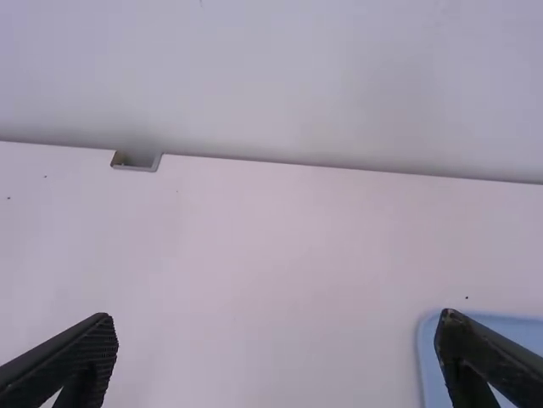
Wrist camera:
What's the depth of pixel (232,236) in this frame? Give it in cm. Just the number.
39.2
Please tell me the depth of pixel (40,74) as seen from the camera. Give it in cm. Just the number.
39.1
how far pixel (318,207) from pixel (13,203)
Give it in cm. Just the number.
38.1
If I'm looking through this camera, how far away is pixel (13,203)? Give it in cm. Just the number.
41.2
How far would I have to move to get from pixel (232,236) to pixel (40,74) in a straight line? Give it in cm. Just the number.
29.9
Roughly how far is pixel (428,288) from pixel (181,218) in the actual scene? Give it in cm. Just the number.
29.4
